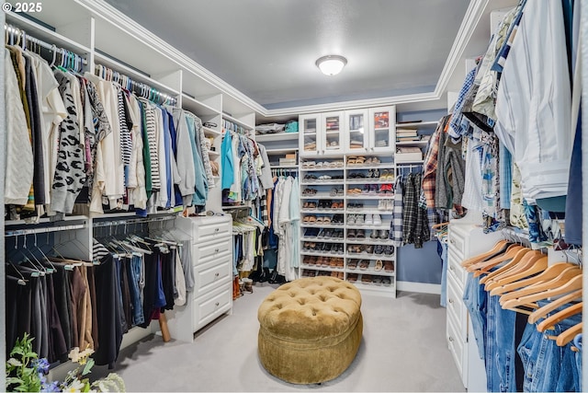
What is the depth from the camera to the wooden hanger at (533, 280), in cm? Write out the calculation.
Opposite edges: (492, 295), (571, 264)
Real size across the line of sight ≈ 30.4 cm
Size in pixels = √((571 − 492)² + (295 − 264)²) = 85 px
Focal length ≈ 300 px
Distance from the camera = focal length × real size ÷ size in pixels = 300 × 30.4 ÷ 85 = 107.3 cm
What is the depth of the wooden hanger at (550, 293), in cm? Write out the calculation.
Opposite edges: (503, 307), (582, 281)
Real size across the line of sight ≈ 26.0 cm
Size in pixels = √((582 − 503)² + (307 − 281)²) = 83 px
Distance from the camera = focal length × real size ÷ size in pixels = 300 × 26.0 ÷ 83 = 94.0 cm
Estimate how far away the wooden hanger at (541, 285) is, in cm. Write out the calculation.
Opposite edges: (501, 304), (579, 268)
Real size across the line of sight ≈ 28.5 cm
Size in pixels = √((579 − 501)² + (304 − 268)²) = 86 px
Distance from the camera = focal length × real size ÷ size in pixels = 300 × 28.5 ÷ 86 = 99.4 cm
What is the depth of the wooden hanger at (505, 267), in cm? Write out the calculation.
Opposite edges: (482, 284), (528, 248)
Real size across the line of sight ≈ 25.2 cm
Size in pixels = √((528 − 482)² + (284 − 248)²) = 58 px
Distance from the camera = focal length × real size ÷ size in pixels = 300 × 25.2 ÷ 58 = 130.3 cm
